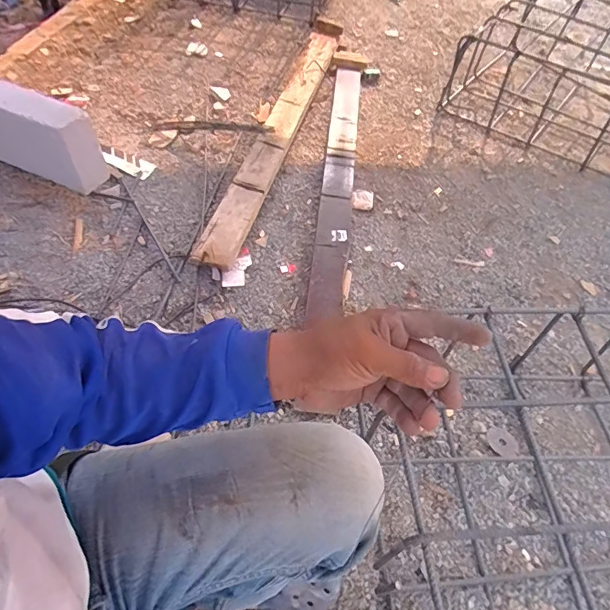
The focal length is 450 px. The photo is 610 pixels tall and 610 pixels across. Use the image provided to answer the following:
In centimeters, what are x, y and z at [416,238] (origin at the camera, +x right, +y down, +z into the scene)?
(31.4, -18.7, 125.8)

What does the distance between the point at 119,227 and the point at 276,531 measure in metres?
0.970

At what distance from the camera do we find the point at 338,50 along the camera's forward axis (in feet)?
6.086

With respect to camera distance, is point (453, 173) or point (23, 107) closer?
point (23, 107)

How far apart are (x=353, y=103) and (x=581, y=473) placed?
1363mm

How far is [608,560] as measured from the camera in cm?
78.7

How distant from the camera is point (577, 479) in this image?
87.4 cm

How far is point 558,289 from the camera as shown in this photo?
1.170 m

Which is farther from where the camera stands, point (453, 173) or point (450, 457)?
point (453, 173)

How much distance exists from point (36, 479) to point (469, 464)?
0.747 meters

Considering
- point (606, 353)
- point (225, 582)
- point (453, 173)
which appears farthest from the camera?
point (453, 173)

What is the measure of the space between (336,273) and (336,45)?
1252mm

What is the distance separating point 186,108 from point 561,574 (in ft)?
5.296

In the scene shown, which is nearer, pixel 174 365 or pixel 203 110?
pixel 174 365

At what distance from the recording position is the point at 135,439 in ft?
1.195

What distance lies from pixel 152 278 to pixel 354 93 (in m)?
1.112

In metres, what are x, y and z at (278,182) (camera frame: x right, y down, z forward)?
(-0.078, -0.368, 1.347)

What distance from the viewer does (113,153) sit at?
4.235 feet

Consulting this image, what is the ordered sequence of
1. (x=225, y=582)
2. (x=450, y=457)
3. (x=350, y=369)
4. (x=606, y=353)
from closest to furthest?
(x=350, y=369) < (x=225, y=582) < (x=450, y=457) < (x=606, y=353)

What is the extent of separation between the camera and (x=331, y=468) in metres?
0.396

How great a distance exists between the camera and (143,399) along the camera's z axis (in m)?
0.347

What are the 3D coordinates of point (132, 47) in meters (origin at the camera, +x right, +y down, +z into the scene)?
(-0.691, -1.032, 1.796)

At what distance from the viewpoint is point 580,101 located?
1.767 metres
